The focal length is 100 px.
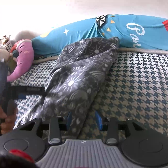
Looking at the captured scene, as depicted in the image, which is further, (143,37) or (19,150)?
(143,37)

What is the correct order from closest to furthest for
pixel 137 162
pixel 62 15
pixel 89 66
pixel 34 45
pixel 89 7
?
pixel 137 162
pixel 89 66
pixel 89 7
pixel 62 15
pixel 34 45

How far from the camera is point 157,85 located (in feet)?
0.715

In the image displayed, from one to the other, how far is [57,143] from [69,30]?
1.754ft

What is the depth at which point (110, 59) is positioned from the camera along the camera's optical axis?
311 millimetres

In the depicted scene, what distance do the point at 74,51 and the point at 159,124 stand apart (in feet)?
1.175

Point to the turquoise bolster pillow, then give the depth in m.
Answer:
(140, 32), 0.326 m

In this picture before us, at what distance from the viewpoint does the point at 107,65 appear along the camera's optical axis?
286mm

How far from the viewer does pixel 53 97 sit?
0.782 ft

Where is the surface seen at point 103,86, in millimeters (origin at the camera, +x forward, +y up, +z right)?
(283, -7, 58)

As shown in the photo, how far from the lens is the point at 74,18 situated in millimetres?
484

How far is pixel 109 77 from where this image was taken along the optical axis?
0.300m

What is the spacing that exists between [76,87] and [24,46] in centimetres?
55.7

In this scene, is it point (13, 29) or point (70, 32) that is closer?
point (70, 32)

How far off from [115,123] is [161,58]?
1.238 ft

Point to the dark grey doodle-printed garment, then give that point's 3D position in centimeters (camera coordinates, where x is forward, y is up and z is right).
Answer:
(82, 77), at (23.9, 1.5, -0.3)

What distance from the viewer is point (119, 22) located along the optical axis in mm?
351

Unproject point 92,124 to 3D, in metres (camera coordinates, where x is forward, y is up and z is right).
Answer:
(0.208, -0.093, 0.019)

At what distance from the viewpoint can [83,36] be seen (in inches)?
17.62
